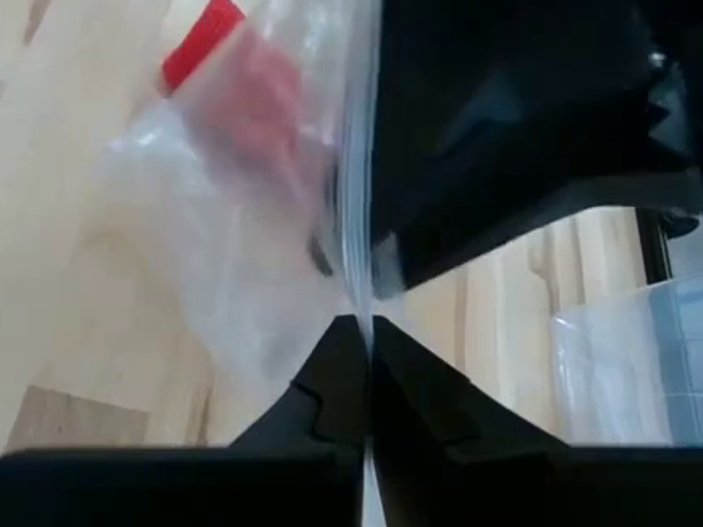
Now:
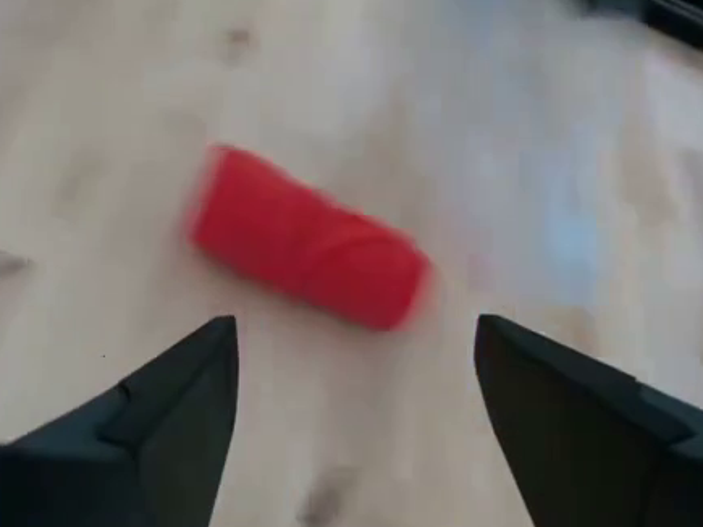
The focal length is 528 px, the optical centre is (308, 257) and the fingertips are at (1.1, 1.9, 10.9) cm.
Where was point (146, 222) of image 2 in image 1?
[119, 59]
